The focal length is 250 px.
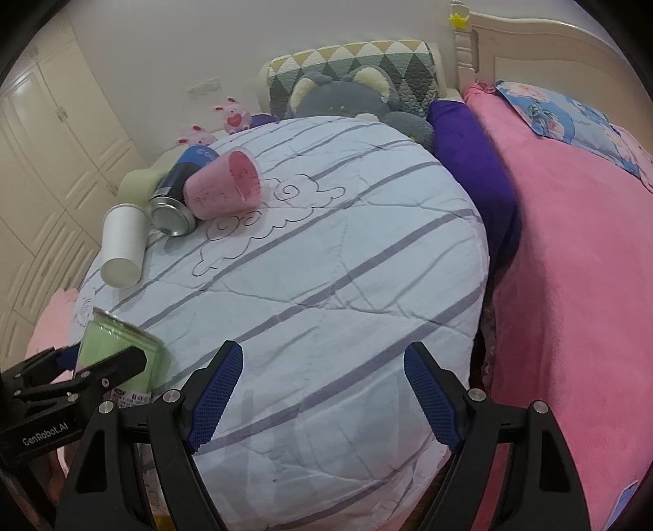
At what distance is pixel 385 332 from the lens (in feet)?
0.453

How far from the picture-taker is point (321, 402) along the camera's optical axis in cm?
12.4

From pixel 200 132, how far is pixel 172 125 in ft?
3.504

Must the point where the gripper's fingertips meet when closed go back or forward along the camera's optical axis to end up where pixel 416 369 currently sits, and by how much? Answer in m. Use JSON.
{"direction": "back", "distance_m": 0.031}

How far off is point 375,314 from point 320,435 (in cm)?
7.6

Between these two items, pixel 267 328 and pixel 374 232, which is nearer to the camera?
pixel 267 328

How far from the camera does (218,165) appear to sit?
19.7cm

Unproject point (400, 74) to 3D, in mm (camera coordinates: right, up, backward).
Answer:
(275, 711, -627)

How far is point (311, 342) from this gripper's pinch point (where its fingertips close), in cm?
1.9

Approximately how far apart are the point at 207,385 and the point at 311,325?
8.3cm

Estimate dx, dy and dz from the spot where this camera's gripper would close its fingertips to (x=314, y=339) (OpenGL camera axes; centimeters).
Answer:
(-0.5, 0.1, -1.8)

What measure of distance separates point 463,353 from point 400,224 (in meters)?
0.103

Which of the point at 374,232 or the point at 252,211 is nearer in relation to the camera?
the point at 374,232

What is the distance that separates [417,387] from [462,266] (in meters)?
0.095

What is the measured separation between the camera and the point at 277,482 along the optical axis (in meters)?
0.103

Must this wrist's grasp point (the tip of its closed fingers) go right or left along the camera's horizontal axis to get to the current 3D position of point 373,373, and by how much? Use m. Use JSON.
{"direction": "right", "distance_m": 0.027}

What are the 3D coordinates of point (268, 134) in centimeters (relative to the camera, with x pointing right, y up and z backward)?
(-8.5, 23.3, -35.2)

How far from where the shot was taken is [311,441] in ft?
0.372

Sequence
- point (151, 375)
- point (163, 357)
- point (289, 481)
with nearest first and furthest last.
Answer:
point (289, 481) → point (151, 375) → point (163, 357)

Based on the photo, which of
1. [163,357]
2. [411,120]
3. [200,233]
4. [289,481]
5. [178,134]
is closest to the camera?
[289,481]

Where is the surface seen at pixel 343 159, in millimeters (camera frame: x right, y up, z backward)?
(23, 130, -250)

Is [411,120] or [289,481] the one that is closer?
[289,481]

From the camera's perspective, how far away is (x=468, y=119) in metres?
0.521

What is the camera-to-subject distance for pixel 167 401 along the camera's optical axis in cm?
6.6

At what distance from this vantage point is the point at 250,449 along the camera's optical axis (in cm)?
11.6

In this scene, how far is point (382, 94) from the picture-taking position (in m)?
0.640

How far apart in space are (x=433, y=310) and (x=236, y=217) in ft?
0.660
